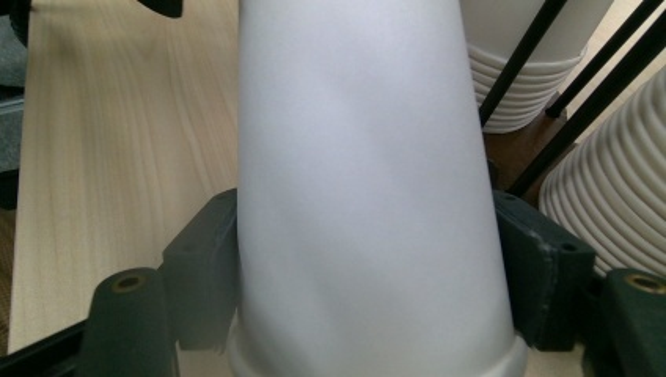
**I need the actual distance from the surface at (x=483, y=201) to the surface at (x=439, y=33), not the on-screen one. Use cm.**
3.6

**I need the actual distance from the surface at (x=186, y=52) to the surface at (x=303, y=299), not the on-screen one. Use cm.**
21.9

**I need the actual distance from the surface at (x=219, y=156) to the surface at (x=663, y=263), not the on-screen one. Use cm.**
19.2

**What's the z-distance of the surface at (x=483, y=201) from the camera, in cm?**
7.1

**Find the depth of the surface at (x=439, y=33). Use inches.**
2.7

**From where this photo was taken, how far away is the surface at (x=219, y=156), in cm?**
18.3

